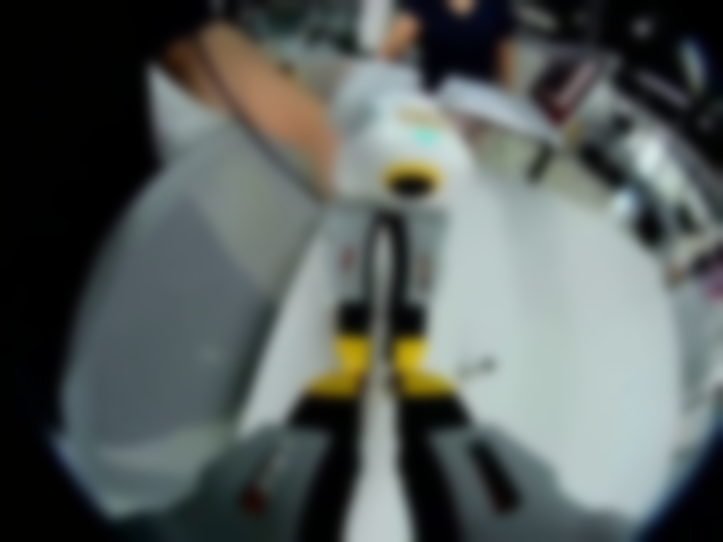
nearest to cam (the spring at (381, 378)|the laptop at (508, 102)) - the spring
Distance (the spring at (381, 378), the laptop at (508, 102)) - 621 mm
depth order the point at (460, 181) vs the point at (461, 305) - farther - the point at (461, 305)
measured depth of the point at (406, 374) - 102 mm
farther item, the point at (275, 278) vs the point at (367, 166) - the point at (275, 278)
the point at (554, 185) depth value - 1916 mm
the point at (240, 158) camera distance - 207 mm
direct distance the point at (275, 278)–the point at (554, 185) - 2789 mm
